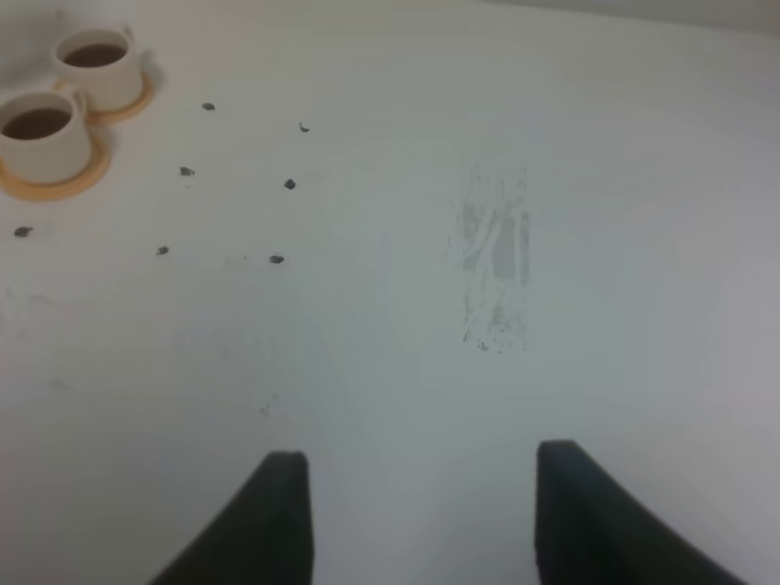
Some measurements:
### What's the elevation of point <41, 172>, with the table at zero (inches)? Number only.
0.7

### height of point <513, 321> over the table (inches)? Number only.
0.0

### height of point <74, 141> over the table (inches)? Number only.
1.2

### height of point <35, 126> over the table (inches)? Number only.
1.0

